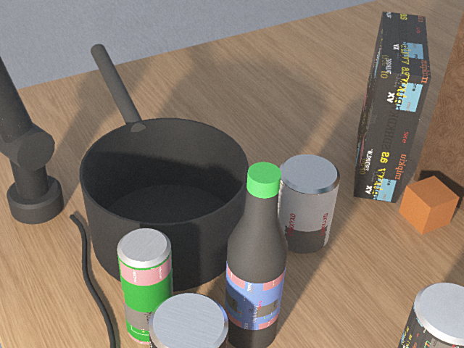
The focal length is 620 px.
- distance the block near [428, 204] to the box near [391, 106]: 14 cm
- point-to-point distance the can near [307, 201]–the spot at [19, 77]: 211 cm
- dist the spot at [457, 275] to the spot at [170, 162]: 40 cm
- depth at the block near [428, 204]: 80 cm
